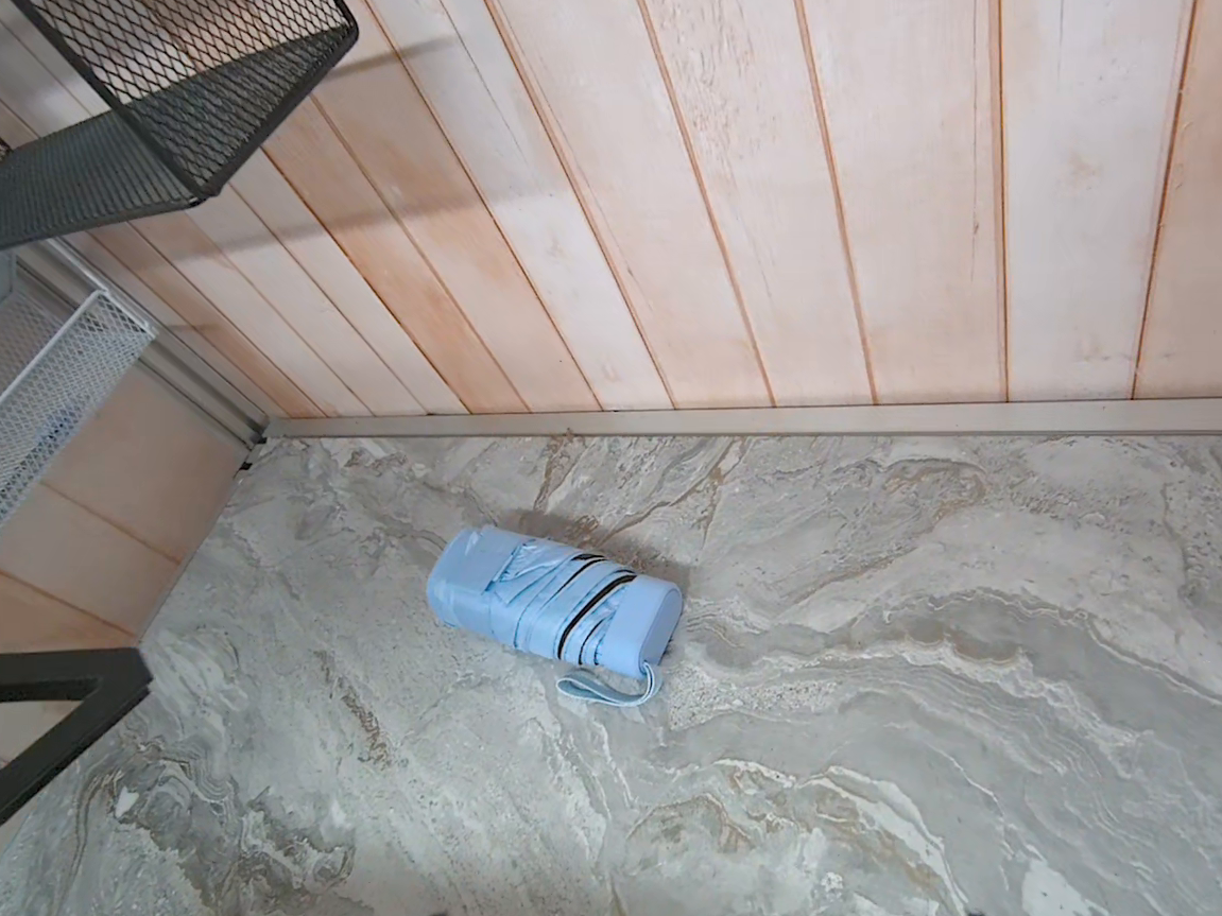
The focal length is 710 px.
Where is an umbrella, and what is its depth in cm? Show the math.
Location: (553, 609)
Edges: (536, 655), (577, 549)
Span in pixels = sqrt((577 - 536)^2 + (655 - 549)^2) = 114 px
Actual span ≈ 6.2 cm
Depth = focal length * actual span / span in pixels = 710 * 6.2 / 114 = 38.6 cm
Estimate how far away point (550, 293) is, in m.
0.488
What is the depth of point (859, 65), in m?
0.311
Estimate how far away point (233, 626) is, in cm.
56.6
